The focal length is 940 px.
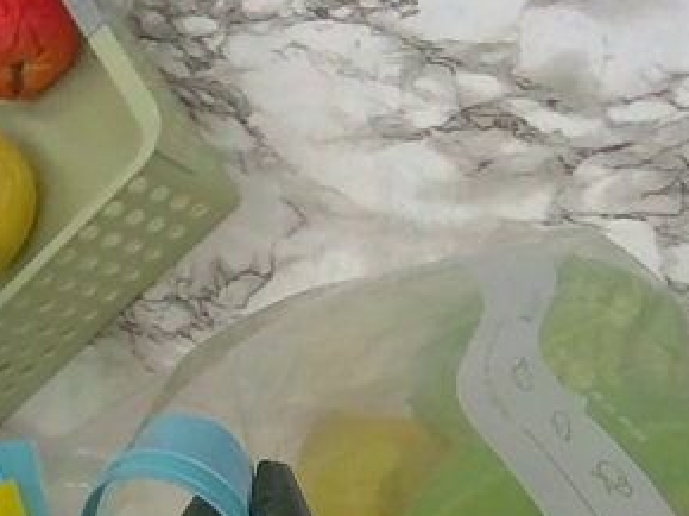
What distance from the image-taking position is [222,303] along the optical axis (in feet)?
1.423

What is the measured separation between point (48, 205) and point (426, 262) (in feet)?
0.693

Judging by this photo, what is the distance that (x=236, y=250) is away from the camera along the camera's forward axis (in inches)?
17.17

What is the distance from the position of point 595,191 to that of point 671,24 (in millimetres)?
70

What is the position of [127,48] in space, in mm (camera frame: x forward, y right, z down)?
(399, -92, -87)

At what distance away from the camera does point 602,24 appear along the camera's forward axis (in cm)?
39.0

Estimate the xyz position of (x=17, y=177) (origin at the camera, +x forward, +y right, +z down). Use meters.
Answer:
(0.454, -0.160, -0.039)

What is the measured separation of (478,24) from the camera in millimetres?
412

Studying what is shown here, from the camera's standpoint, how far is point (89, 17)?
15.55 inches

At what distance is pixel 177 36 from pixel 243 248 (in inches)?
4.75

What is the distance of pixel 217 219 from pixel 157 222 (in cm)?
4.1

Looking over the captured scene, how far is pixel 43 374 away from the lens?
17.86 inches

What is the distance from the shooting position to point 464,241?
15.44 inches

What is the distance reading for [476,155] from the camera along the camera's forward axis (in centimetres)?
39.9

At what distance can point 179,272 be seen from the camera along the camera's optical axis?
447mm

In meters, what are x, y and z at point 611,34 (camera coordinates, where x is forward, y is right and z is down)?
(0.387, 0.105, -0.087)
